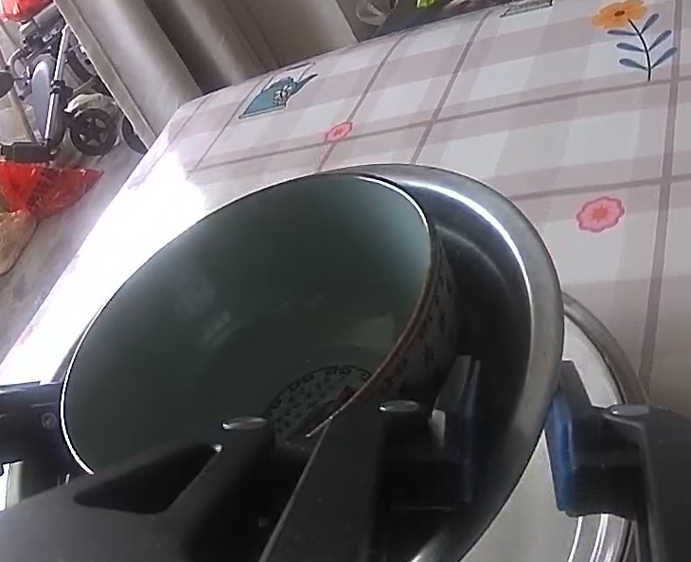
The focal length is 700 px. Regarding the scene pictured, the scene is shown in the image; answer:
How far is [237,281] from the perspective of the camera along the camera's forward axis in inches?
8.51

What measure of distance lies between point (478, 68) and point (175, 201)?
24.6 cm

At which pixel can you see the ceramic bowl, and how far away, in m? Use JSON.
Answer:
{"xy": [251, 296], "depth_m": 0.216}

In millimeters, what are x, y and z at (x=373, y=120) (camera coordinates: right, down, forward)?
(17, -104, 457)

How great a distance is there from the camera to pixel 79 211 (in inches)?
81.05

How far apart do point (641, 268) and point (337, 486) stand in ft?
0.718

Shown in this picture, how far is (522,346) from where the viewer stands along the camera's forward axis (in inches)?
5.49

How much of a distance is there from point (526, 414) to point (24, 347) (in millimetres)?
472

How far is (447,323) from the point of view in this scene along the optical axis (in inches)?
5.96

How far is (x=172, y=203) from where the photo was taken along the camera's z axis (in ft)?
1.732

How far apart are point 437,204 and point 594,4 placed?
321 mm

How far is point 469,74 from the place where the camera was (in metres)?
0.436

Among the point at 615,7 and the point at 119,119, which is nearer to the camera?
the point at 615,7

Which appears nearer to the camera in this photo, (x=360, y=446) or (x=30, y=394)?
(x=360, y=446)

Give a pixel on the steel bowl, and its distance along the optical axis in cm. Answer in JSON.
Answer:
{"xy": [525, 277], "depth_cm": 14.7}

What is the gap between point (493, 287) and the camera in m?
0.157

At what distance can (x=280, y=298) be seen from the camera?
8.43 inches

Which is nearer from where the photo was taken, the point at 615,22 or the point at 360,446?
the point at 360,446

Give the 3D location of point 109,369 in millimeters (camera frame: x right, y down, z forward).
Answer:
(-69, 26, 196)
